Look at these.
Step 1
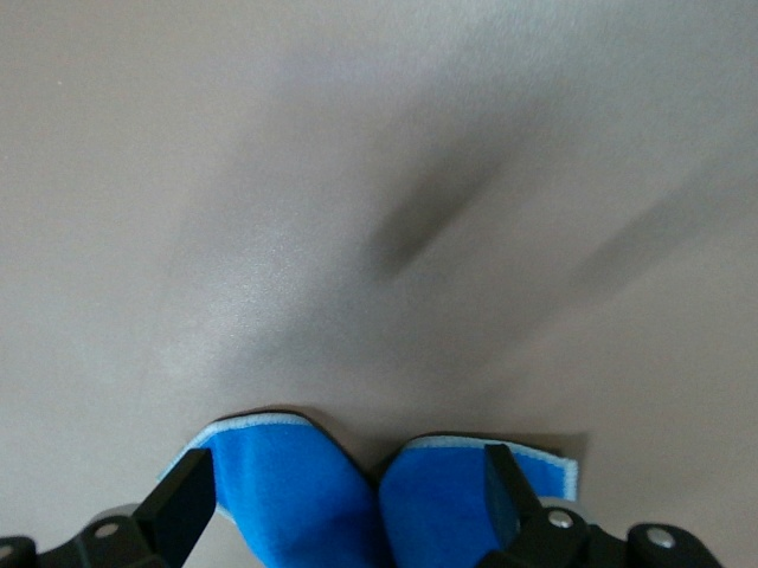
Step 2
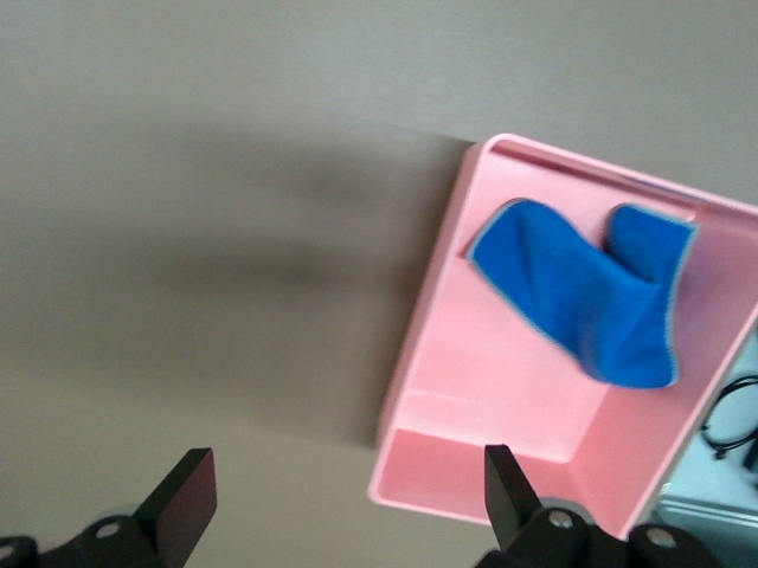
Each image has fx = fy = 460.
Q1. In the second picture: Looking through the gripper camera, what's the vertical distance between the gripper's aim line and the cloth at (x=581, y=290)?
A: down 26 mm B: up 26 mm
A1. B

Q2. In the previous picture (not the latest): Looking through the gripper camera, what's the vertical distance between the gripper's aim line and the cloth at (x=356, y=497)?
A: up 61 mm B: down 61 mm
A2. B

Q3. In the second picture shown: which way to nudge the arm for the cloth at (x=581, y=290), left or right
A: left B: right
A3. B

